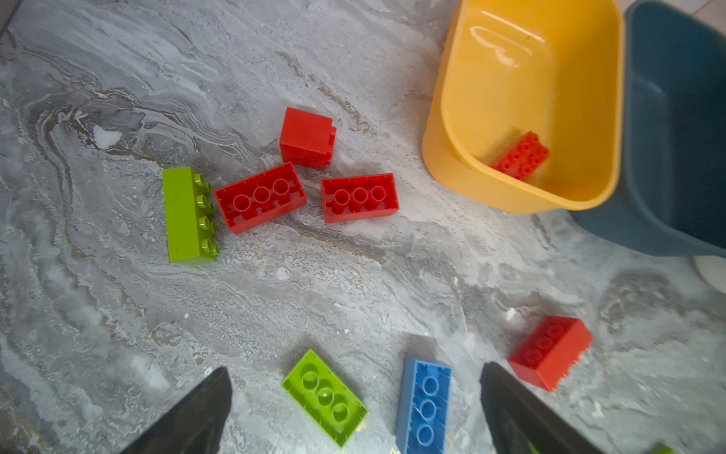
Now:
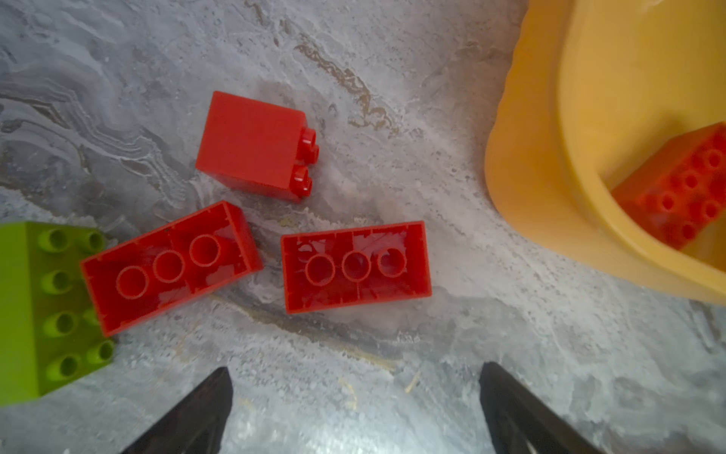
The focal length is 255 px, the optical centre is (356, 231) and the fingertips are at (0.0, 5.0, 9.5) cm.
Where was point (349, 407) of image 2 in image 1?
[357, 282]
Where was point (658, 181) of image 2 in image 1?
[502, 157]
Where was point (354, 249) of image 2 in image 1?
[359, 187]
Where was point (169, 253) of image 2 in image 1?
[262, 188]
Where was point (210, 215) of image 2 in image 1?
[283, 168]
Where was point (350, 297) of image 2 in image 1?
[358, 211]
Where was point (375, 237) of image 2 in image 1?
[369, 181]
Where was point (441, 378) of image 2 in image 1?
[407, 265]
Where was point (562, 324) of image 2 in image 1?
[469, 235]
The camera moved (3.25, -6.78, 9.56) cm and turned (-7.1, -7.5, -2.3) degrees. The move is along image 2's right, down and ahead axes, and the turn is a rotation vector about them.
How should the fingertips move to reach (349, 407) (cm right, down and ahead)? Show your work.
Same point in image 1: (357, 282)
Lens distortion: small
Without the rotation = (357, 282) rotated by (7.1, 7.5, 2.3) degrees = (389, 251)
Parallax in y = 251 − 407 = -156 px
Pixels from centre = 251 − 231 = 20 px
Depth = (focal length × move down − pixels from centre × move ahead) / parallax = (255 × (-6.78) − 20 × 9.56) / (-156) = (-1728.9 − 191.2) / (-156) = -1920.1 / (-156) = 12.3 cm
Right of the camera ≈ -0.3 cm
Down from the camera ≈ 7.9 cm
Offset = (right, down, depth) − fingertips = (-0.3, 7.9, 12.3) − (0.0, 5.0, 9.5) = (-0.3, 2.9, 2.8) cm
Between the fingers? no
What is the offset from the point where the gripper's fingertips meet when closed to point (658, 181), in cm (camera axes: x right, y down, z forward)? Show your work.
Same point in image 1: (502, 157)
Lens distortion: small
Without the rotation = (502, 157) rotated by (7.1, 7.5, 2.3) degrees = (563, 120)
Parallax in x = 563 − 658 = -95 px
Pixels from centre = 563 − 356 = 207 px
Depth = (focal length × move right − pixels from centre × move ahead) / parallax = (255 × 3.25 − 207 × 9.56) / (-95) = (828.75 − 1978.92) / (-95) = -1150.17 / (-95) = 12.1 cm
Right of the camera ≈ 14.4 cm
Down from the camera ≈ -2.2 cm
Offset = (right, down, depth) − fingertips = (14.4, -2.2, 12.1) − (0.0, 5.0, 9.5) = (14.4, -7.2, 2.6) cm
Between the fingers? no
